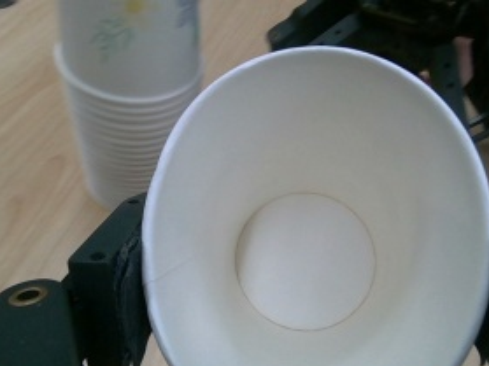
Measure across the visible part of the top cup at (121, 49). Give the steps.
Actual span ~ 6.2 cm
Opposite edges: (62, 49), (198, 49)
Apparent span = 198 - 62 = 136 px
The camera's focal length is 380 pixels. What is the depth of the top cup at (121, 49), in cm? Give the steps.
Depth = focal length * actual span / apparent span = 380 * 6.2 / 136 = 17.3 cm
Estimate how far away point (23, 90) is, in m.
0.299
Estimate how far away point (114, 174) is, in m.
0.225
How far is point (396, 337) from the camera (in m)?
0.089
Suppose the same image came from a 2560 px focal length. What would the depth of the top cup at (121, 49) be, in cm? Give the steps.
Depth = focal length * actual span / apparent span = 2560 * 6.2 / 136 = 116.7 cm
